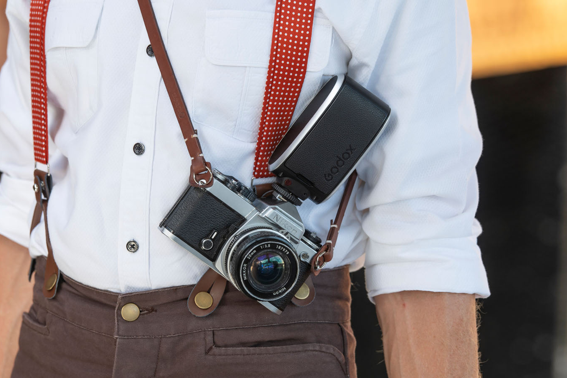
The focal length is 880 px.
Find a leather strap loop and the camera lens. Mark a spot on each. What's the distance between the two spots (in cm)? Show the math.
Leather strap loop: pixel (42, 208), depth ≈ 98.3 cm
Camera lens: pixel (262, 264), depth ≈ 83.4 cm
Gap in the image plane ≈ 24.9 cm
Depth gap = 98.3 - 83.4 = 14.9 cm
Straight-line distance = √(gap in the image plane² + depth gap²) = √(24.9² + 14.9²) = 29.0 cm
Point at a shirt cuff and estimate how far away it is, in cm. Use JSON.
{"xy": [431, 275], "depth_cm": 88.0}
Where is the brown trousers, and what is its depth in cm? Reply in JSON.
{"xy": [183, 356], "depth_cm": 88.1}
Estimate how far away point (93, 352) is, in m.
0.92
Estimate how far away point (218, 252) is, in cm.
86.2
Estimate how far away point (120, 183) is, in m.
0.89
